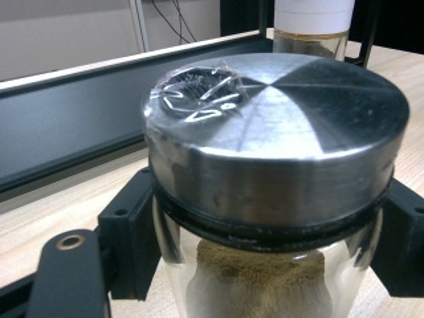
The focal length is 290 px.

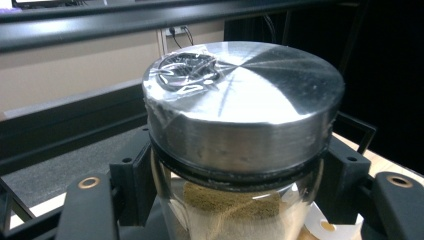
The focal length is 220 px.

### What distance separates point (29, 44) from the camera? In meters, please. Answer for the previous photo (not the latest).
1.330 m

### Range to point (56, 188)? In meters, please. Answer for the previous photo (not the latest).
0.200 m

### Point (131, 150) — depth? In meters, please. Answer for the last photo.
0.077 m

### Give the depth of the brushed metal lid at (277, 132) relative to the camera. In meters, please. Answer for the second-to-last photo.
0.055 m

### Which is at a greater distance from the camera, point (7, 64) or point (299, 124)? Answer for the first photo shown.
Point (7, 64)

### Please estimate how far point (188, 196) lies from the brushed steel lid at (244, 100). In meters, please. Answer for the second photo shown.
0.034 m

